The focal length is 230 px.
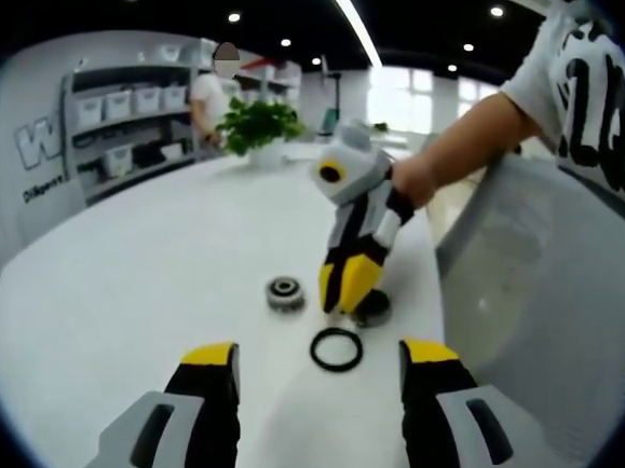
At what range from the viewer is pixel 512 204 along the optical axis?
0.669ft

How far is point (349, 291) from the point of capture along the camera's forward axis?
0.183m

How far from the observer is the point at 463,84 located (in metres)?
3.303

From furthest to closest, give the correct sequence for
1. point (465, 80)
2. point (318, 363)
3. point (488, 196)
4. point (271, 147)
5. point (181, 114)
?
point (465, 80) → point (181, 114) → point (271, 147) → point (488, 196) → point (318, 363)

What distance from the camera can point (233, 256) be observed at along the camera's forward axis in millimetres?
323

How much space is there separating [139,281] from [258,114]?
72.7 cm

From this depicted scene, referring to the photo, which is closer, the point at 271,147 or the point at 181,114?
the point at 271,147

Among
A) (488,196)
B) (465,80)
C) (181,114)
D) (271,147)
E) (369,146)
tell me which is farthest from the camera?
(465,80)

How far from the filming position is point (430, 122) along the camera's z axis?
12.869 feet

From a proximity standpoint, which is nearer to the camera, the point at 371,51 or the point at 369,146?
the point at 369,146

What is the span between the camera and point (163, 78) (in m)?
1.745

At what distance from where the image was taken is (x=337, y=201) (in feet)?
0.881

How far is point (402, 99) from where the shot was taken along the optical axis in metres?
3.961

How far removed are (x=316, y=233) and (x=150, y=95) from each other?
232.9 cm

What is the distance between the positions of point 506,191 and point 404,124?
4811 mm

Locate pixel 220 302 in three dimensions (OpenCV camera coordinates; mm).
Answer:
(-103, 77, 236)

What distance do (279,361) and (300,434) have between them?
2.70 inches

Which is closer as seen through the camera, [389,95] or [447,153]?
[447,153]

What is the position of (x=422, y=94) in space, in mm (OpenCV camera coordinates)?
(2296, -2951, 3767)

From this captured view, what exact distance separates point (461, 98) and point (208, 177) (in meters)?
5.138

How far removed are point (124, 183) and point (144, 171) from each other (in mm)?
318

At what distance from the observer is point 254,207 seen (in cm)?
49.8

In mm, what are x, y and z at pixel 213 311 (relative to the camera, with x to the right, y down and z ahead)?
(-108, 83, 222)
